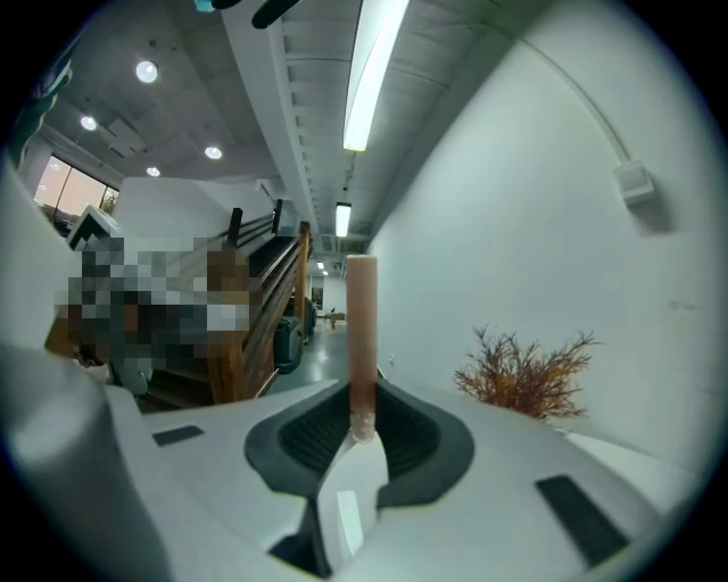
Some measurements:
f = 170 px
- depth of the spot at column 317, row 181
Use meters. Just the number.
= 2.01
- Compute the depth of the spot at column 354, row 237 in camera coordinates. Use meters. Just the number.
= 3.56
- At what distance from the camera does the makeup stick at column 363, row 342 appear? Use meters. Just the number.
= 0.09
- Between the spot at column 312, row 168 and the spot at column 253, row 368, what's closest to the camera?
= spot at column 253, row 368
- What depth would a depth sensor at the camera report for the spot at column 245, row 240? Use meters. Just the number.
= 3.14
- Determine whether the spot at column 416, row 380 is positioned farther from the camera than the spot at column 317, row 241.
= nope
